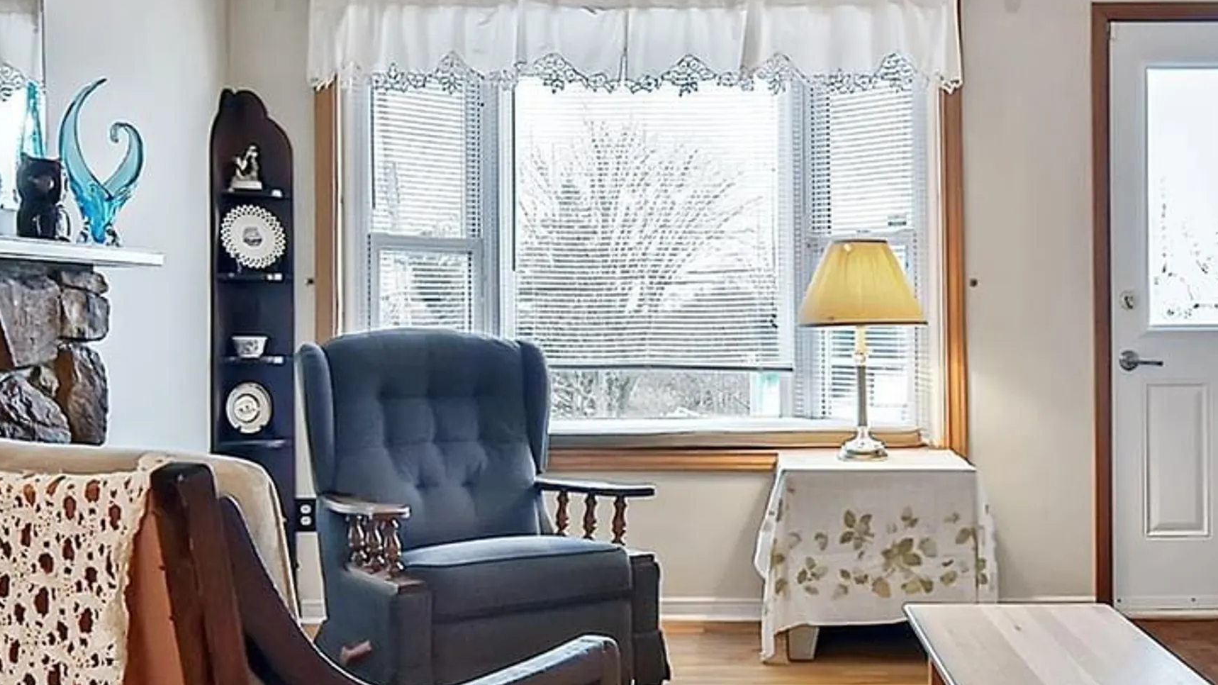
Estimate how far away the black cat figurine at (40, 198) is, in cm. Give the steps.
Edge pixels: (40, 156), (40, 238)
True size ≈ 18.4 cm
Size in pixels = 238 - 156 = 82 px
Focal length ≈ 1320 px
Depth = focal length · true size / size in pixels = 1320 · 18.4 / 82 = 296.2 cm
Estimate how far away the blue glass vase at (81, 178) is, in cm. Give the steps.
Edge pixels: (73, 97), (117, 243)
True size ≈ 36.7 cm
Size in pixels = √((117 - 73)² + (243 - 97)²) = 152 px
Depth = focal length · true size / size in pixels = 1320 · 36.7 / 152 = 318.7 cm
